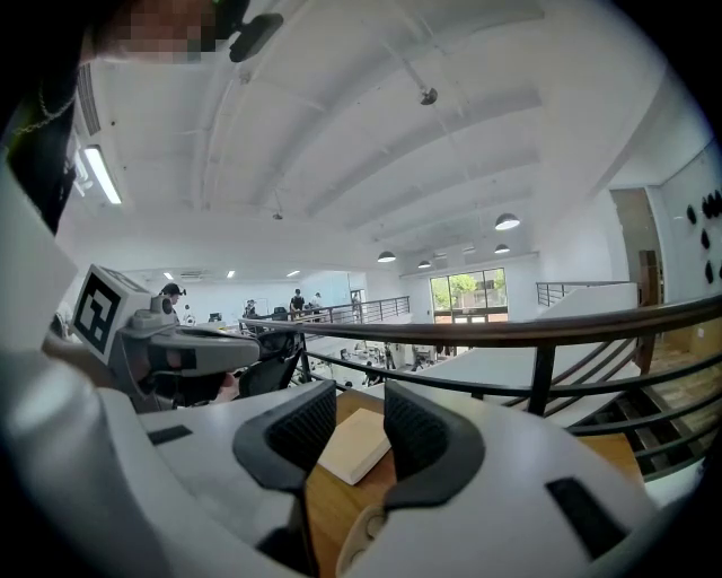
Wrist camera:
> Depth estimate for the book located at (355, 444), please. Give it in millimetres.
347 mm
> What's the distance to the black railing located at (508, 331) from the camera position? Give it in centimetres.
41.4 cm
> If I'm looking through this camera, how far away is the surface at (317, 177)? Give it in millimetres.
3004 mm
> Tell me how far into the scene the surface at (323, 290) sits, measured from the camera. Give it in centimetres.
529.6 cm
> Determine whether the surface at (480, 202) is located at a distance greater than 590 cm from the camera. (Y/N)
N
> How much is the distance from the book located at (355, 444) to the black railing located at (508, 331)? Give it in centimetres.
53.3 cm
